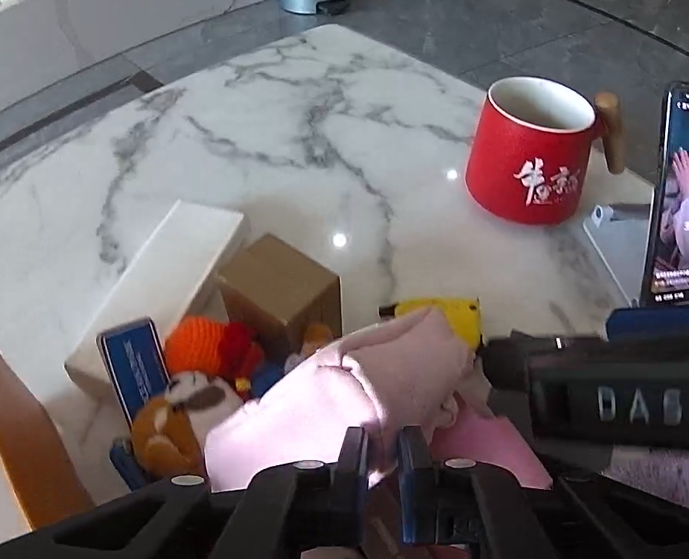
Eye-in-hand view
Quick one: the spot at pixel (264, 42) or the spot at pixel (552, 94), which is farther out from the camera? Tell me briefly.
the spot at pixel (264, 42)
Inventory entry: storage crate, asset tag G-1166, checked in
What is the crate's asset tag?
The asset tag is G-1166.
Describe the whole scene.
A white marble-patterned table with grey veins holds a red mug with a wooden handle, a phone on a stand, two boxes, some soft toys and a piece of pink fabric. Dark gripper jaws reach in from the bottom, over the pink fabric. A grey tiled floor is visible behind the table.
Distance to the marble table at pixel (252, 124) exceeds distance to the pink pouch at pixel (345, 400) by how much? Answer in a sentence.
The marble table at pixel (252, 124) sits 14.3in further back.
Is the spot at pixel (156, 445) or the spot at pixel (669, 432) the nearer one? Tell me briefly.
Should be the spot at pixel (669, 432).
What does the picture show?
It shows a black gripper at a cluttered marble-patterned table with pink fabric, plush toys, boxes, a red mug and a phone.
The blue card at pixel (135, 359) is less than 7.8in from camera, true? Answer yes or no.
no
